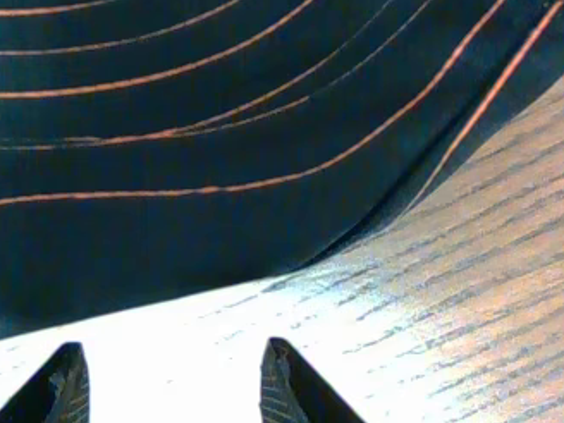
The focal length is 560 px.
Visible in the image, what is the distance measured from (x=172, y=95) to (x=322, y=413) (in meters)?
0.06

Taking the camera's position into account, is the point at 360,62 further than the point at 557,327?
No

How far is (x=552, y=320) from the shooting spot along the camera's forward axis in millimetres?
125

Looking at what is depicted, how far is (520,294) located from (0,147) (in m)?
0.11

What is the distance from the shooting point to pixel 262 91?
0.338ft

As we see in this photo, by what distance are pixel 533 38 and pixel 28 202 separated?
9.7 cm

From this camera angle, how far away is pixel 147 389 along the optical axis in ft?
0.39

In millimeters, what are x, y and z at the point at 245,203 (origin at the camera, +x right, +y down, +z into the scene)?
(-7, -2, 108)

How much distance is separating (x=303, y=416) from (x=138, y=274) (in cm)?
5.2

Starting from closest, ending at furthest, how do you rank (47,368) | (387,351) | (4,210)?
(47,368)
(4,210)
(387,351)

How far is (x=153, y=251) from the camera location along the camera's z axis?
4.29 inches

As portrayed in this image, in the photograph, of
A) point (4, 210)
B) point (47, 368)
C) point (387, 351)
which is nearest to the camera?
point (47, 368)

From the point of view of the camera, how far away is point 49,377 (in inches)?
2.89

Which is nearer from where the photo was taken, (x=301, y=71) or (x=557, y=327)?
(x=301, y=71)

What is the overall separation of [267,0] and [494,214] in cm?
6.0

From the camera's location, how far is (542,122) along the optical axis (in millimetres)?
113

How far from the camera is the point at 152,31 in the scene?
9.8cm

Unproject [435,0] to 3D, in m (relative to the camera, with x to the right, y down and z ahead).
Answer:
(0.026, -0.037, 0.103)

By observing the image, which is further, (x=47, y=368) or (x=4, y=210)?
(x=4, y=210)

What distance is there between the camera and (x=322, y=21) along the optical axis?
10.1 cm

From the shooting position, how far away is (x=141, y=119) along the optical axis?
0.10 m

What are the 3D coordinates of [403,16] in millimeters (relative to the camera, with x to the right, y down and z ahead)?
(21, -35, 103)
